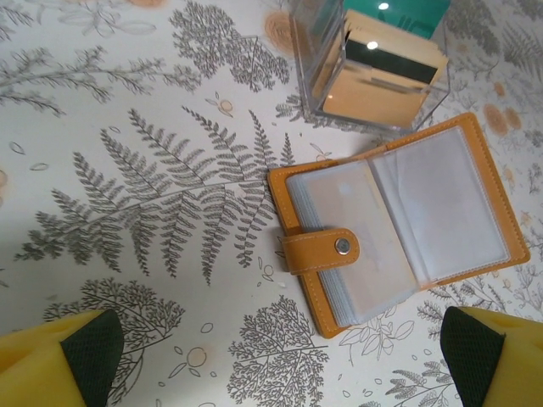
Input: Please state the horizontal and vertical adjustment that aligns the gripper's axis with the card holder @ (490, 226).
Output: right 13.5 cm, down 3.2 cm
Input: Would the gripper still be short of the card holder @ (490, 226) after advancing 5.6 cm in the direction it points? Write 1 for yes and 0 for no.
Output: 1
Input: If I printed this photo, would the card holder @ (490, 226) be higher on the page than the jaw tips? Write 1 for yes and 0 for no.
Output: 1
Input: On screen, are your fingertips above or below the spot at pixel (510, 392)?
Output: above
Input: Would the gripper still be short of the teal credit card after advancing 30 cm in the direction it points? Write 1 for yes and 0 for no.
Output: 0
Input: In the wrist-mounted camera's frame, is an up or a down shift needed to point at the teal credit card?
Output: up
